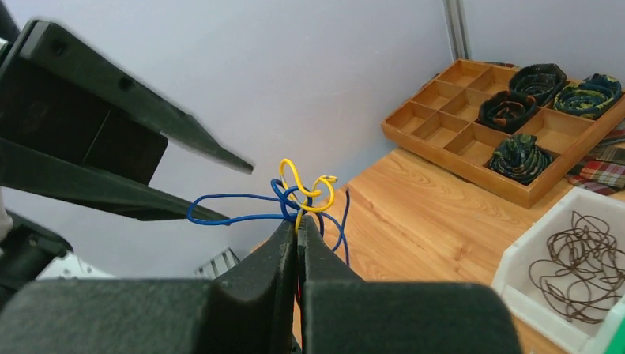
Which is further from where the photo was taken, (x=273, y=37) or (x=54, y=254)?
(x=273, y=37)

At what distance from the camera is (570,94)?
59.8 cm

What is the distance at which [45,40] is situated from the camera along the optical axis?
0.517 ft

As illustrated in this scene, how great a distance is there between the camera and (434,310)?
1.24 inches

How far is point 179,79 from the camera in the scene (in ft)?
1.988

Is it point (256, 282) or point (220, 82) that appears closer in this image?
point (256, 282)

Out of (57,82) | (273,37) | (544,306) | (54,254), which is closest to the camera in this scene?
(57,82)

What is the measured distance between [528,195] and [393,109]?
1.283ft

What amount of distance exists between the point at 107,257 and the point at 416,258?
1.925ft

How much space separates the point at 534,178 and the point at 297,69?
467 mm

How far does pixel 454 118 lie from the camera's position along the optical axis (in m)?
0.690

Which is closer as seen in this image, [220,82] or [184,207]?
[184,207]

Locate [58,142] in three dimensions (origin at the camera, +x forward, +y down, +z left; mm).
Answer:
(174, -18, 131)

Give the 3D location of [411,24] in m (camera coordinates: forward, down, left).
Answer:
(0.762, -0.344, -0.223)

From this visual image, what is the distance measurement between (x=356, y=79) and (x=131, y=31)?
1.456 ft

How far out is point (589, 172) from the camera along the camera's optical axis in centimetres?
53.1

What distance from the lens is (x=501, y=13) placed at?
70.6 centimetres

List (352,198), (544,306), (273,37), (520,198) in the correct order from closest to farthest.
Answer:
(544,306) < (520,198) < (273,37) < (352,198)

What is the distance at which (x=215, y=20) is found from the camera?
0.596 m

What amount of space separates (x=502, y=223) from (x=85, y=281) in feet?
1.982

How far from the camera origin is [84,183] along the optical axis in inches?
6.81

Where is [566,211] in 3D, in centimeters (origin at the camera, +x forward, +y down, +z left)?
(43.4, 4.4, -32.9)

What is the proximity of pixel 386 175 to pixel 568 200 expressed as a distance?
35.8 centimetres
